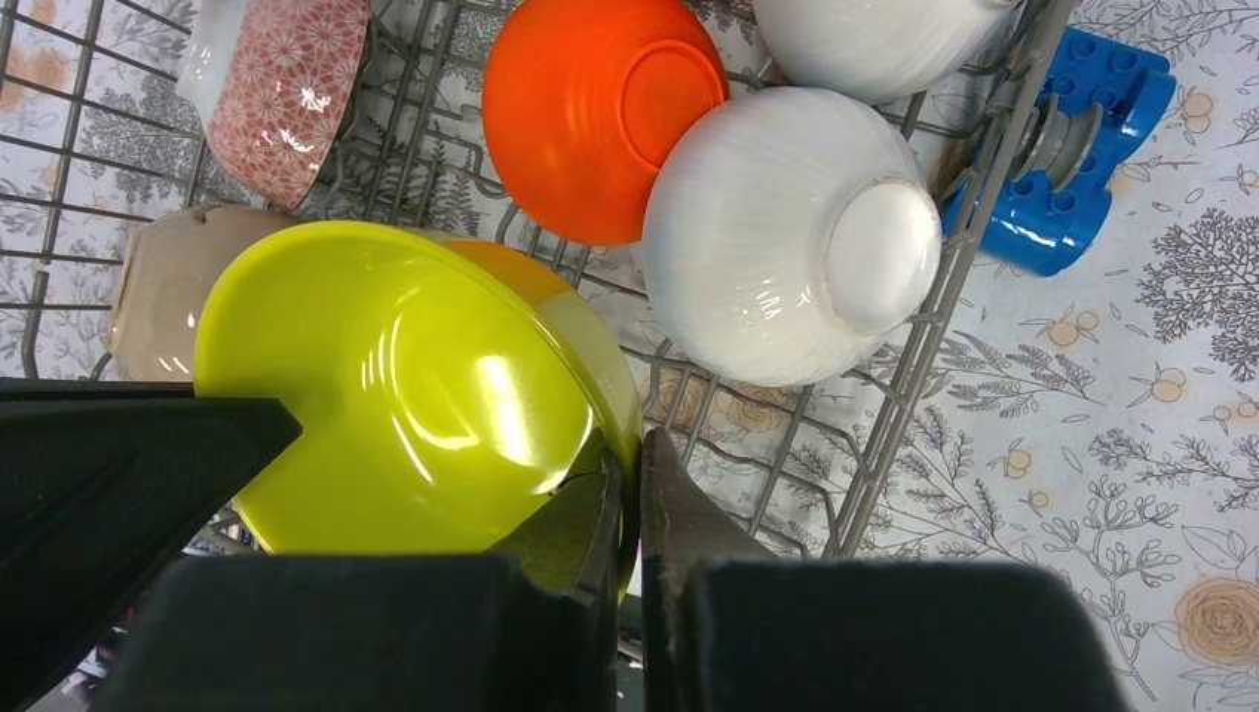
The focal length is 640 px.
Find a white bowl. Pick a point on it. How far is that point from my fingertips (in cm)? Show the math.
Where the fingertips would meet: at (632, 442), depth ≈ 14.9 cm
White bowl: at (793, 236), depth ≈ 20.7 cm
Forward = object depth - fingertip depth = 20.7 - 14.9 = 5.8 cm
Right of the fingertips ≈ 5.2 cm
Down from the fingertips ≈ -5.9 cm
Straight-line distance = √(forward² + right² + down²) = √(5.8² + 5.2² + (-5.9)²) = 9.8 cm
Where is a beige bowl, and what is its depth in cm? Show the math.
Location: (186, 248)
Edges: (120, 371), (231, 206)
Size in pixels = √((231 - 120)² + (371 - 206)²) = 199 px
Physical size ≈ 9.0 cm
Distance = focal length · physical size / size in pixels = 640 · 9.0 / 199 = 28.9 cm
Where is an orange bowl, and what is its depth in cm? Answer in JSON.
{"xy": [605, 74], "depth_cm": 22.9}
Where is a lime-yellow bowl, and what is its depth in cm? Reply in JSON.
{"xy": [438, 359], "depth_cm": 17.6}
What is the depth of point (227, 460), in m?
0.155
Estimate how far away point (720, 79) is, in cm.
24.6
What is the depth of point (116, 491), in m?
0.137
